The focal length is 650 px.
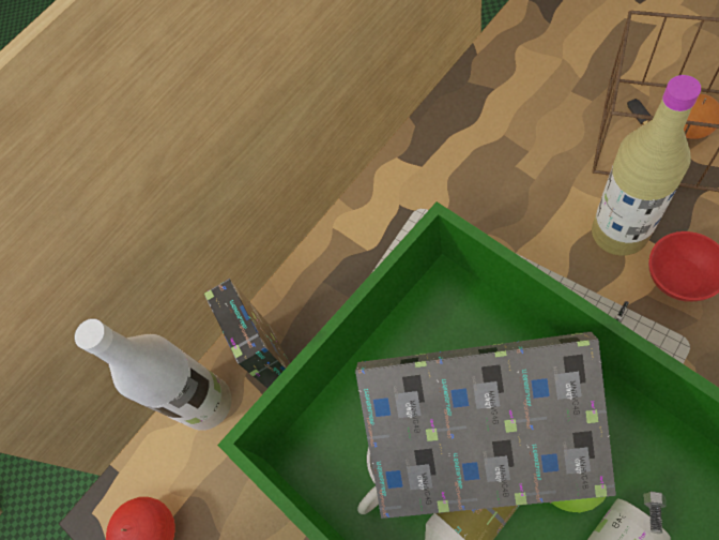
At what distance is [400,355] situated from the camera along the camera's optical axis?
873 millimetres

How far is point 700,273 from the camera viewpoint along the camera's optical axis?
0.853 m

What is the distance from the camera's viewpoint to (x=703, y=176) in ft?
2.875

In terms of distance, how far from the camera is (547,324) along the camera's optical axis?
0.848 m

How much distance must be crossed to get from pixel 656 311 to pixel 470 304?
239 millimetres

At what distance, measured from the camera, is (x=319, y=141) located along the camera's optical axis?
1.202 meters

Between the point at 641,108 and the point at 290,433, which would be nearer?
the point at 290,433

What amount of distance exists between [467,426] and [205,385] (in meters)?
0.331

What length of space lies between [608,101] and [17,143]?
0.794 meters

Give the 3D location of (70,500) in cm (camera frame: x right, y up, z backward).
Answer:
(-75.7, -60.3, -168.1)

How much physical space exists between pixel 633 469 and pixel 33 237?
781 millimetres

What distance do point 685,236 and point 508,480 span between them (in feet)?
1.355

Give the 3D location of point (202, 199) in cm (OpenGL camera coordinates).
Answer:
(-24.8, 11.1, -102.1)

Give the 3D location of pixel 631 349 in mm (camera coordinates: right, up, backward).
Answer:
(305, -89, -727)

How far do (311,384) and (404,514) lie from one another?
207mm

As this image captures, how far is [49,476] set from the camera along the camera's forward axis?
1.717 metres

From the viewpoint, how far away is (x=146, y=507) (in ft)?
2.573

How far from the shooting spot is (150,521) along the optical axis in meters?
0.773

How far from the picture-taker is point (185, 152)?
93.2cm
